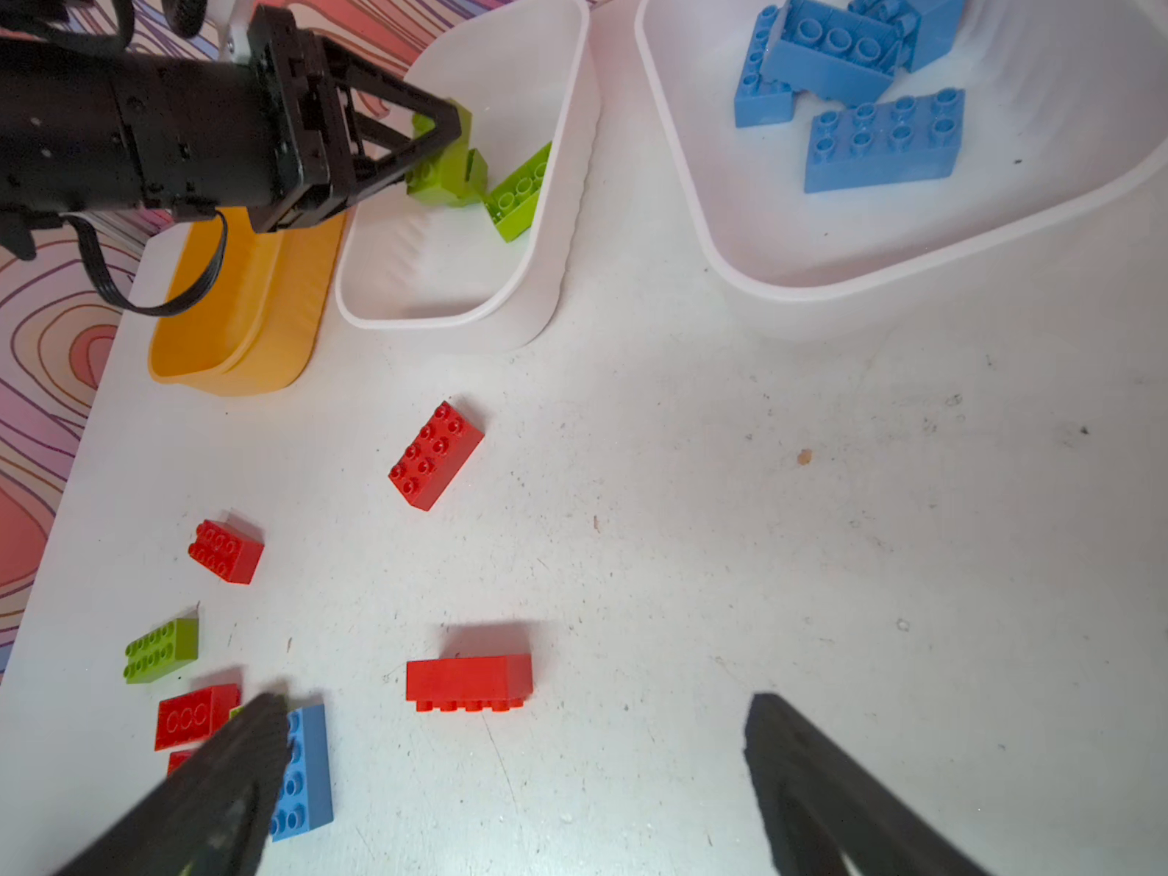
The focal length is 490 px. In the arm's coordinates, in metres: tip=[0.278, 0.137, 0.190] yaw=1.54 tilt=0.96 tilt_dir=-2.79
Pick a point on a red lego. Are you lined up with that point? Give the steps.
Red lego: pixel (491, 682)
Spot straight below the gripper: (678, 685)
Offset right in the picture ≈ -0.087 m
Offset up in the picture ≈ 0.002 m
Picture right, in the arm's axes = (cos(yaw), sin(yaw)) = (cos(1.54), sin(1.54)) = (0.031, 1.000)
Picture up, in the arm's axes = (-sin(yaw), cos(yaw)) = (-1.000, 0.031)
Move = offset right × picture right + offset up × picture up = -0.087 × (0.031, 1.000) + 0.002 × (-1.000, 0.031) = (-0.005, -0.087) m
Goal = tip + move = (0.278, 0.137) + (-0.005, -0.087) = (0.273, 0.050) m
Length of the move = √((-0.005)² + (-0.087)²) = 0.087 m
Lined up (within 0.02 m)? 0.087 ≥ 0.02, so no
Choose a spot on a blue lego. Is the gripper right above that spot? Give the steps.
Blue lego: pixel (894, 142)
Spot straight below the gripper: (678, 685)
Offset right in the picture ≈ 0.140 m
Offset up in the picture ≈ 0.228 m
Picture right, in the arm's axes = (cos(yaw), sin(yaw)) = (cos(1.54), sin(1.54)) = (0.031, 1.000)
Picture up, in the arm's axes = (-sin(yaw), cos(yaw)) = (-1.000, 0.031)
Move = offset right × picture right + offset up × picture up = 0.140 × (0.031, 1.000) + 0.228 × (-1.000, 0.031) = (-0.224, 0.147) m
Goal = tip + move = (0.278, 0.137) + (-0.224, 0.147) = (0.054, 0.284) m
Length of the move = √((-0.224)² + 0.147²) = 0.268 m
Lined up (within 0.02 m)? 0.268 ≥ 0.02, so no
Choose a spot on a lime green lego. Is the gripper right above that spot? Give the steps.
Lime green lego: pixel (168, 648)
Spot straight below the gripper: (678, 685)
Offset right in the picture ≈ -0.389 m
Offset up in the picture ≈ 0.023 m
Picture right, in the arm's axes = (cos(yaw), sin(yaw)) = (cos(1.54), sin(1.54)) = (0.031, 1.000)
Picture up, in the arm's axes = (-sin(yaw), cos(yaw)) = (-1.000, 0.031)
Move = offset right × picture right + offset up × picture up = -0.389 × (0.031, 1.000) + 0.023 × (-1.000, 0.031) = (-0.035, -0.388) m
Goal = tip + move = (0.278, 0.137) + (-0.035, -0.388) = (0.243, -0.251) m
Length of the move = √((-0.035)² + (-0.388)²) = 0.390 m
Lined up (within 0.02 m)? 0.390 ≥ 0.02, so no
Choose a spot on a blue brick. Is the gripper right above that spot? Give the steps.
Blue brick: pixel (761, 96)
Spot straight below the gripper: (678, 685)
Offset right in the picture ≈ 0.093 m
Offset up in the picture ≈ 0.293 m
Picture right, in the arm's axes = (cos(yaw), sin(yaw)) = (cos(1.54), sin(1.54)) = (0.031, 1.000)
Picture up, in the arm's axes = (-sin(yaw), cos(yaw)) = (-1.000, 0.031)
Move = offset right × picture right + offset up × picture up = 0.093 × (0.031, 1.000) + 0.293 × (-1.000, 0.031) = (-0.290, 0.102) m
Goal = tip + move = (0.278, 0.137) + (-0.290, 0.102) = (-0.012, 0.239) m
Length of the move = √((-0.290)² + 0.102²) = 0.307 m
Lined up (within 0.02 m)? 0.307 ≥ 0.02, so no
